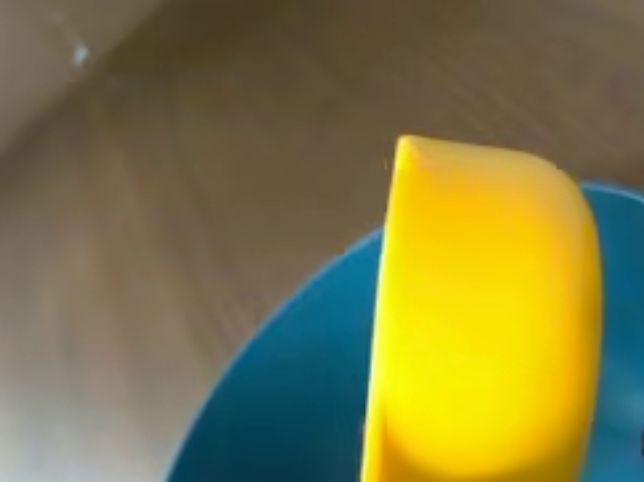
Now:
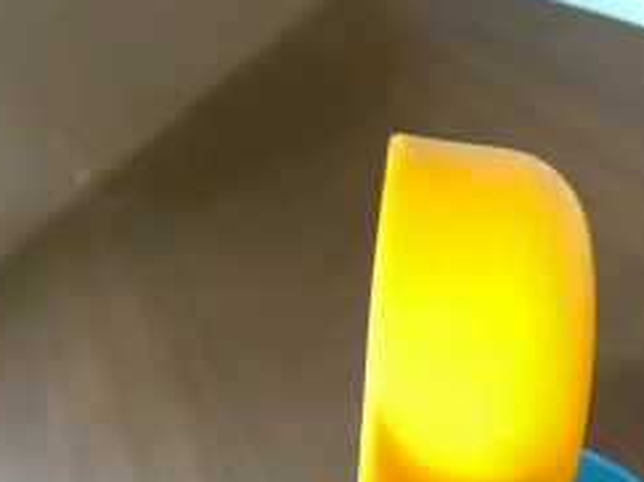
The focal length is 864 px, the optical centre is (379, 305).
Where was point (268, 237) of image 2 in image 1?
[268, 88]
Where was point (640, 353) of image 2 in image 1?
out of view
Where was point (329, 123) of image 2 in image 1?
out of view
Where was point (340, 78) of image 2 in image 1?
out of view
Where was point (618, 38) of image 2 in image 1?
out of view
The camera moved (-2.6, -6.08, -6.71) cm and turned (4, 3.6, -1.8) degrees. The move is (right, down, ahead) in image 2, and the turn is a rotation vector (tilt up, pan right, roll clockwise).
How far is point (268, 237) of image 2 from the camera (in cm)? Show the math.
Same point in image 1: (268, 88)
Lens distortion: small
Corrected for the turn = (268, 88) rotated by (-4, -3.6, 1.8) degrees = (220, 145)
Parallax in y = 145 - 237 = -92 px
Pixels from centre = 145 - 305 = -160 px
Depth = (focal length · move down - pixels from centre · move ahead) / parallax = (864 · (-6.08) - (-160) · (-6.71)) / (-92) = (-5253.12 - 1073.6) / (-92) = -6326.72 / (-92) = 68.8 cm
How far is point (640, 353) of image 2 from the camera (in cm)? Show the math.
Same point in image 1: out of view, so can't triangulate
Estimated depth ≈ 42.7 cm
